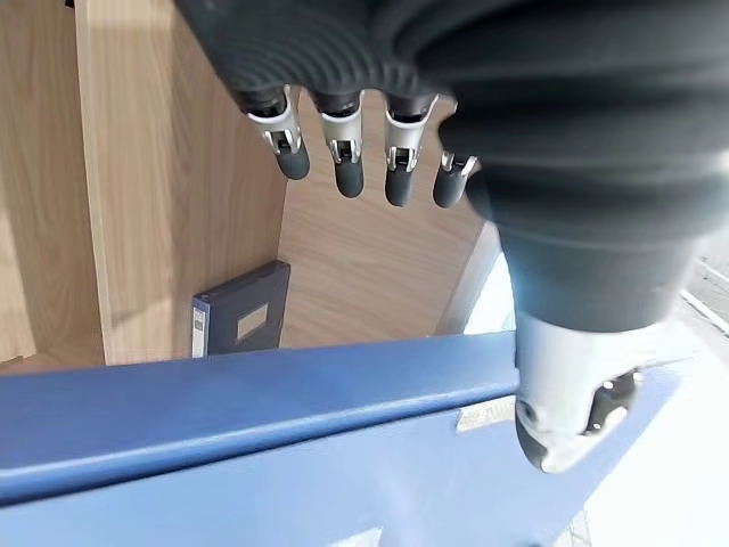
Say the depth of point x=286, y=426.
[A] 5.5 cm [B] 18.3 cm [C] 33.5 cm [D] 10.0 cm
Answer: D
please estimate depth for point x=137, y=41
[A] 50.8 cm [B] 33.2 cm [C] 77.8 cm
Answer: B
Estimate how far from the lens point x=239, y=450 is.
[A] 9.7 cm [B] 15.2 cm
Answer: A
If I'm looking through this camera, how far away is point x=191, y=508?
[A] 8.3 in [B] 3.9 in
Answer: B
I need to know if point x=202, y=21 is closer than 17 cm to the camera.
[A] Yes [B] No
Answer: A
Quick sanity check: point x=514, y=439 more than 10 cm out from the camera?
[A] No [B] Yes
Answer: B
